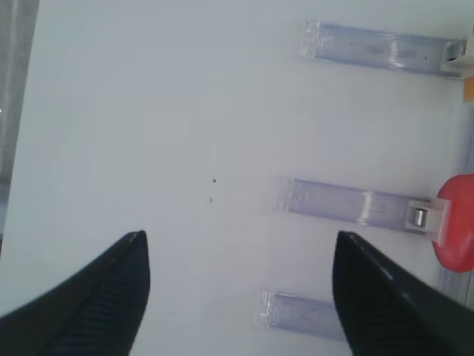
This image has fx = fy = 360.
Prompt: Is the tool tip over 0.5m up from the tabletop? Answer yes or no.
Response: no

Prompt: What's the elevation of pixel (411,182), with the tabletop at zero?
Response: Measured up from the tabletop, pixel (411,182) is at 0.000m.

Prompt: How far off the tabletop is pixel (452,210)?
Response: Relative to the tabletop, the height of pixel (452,210) is 0.050m.

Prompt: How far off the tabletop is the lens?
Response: The camera is 0.364m above the tabletop.

